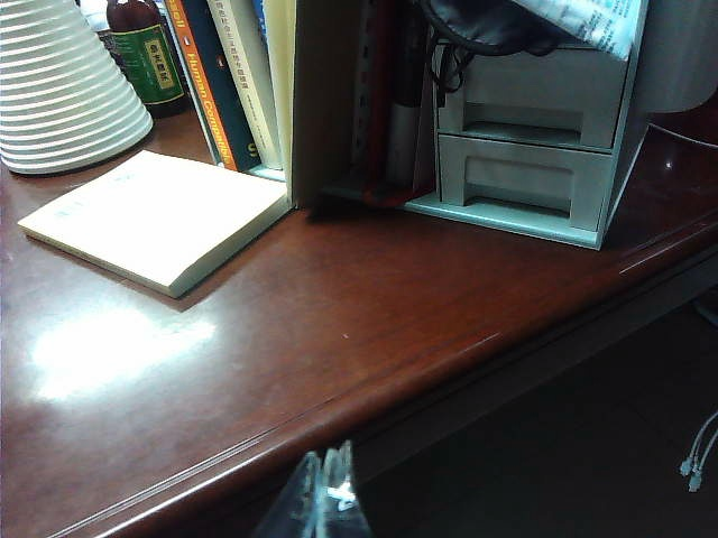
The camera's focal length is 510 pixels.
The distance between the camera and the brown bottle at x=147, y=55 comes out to six hundred ten millimetres.
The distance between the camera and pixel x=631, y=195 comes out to three hundred ninety-three millimetres.
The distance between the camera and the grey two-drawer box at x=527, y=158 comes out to three hundred forty-three millimetres.
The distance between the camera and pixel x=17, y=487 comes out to two hundred fifty-two millimetres.
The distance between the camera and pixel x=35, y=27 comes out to four hundred ninety-four millimetres.
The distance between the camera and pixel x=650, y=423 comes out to one thousand millimetres.
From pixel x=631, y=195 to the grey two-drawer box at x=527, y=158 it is one hundred nine millimetres.
